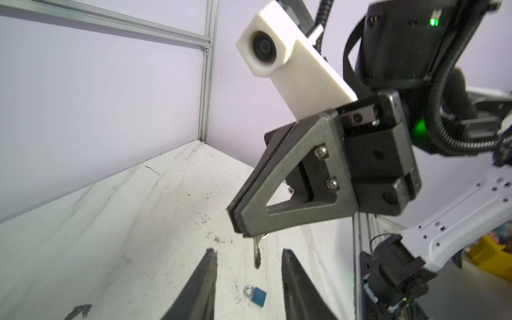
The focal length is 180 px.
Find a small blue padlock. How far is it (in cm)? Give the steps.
Pixel: (255, 292)
Opposite edges: (244, 288), (264, 300)
Apparent size = sqrt((264 - 244)^2 + (300 - 288)^2) = 23 px
Actual size: about 4.5 cm
Depth = focal length * actual size / apparent size = 180 * 4.5 / 23 = 35.2 cm
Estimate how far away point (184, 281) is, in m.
0.358
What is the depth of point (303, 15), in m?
0.119
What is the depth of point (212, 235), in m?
0.453
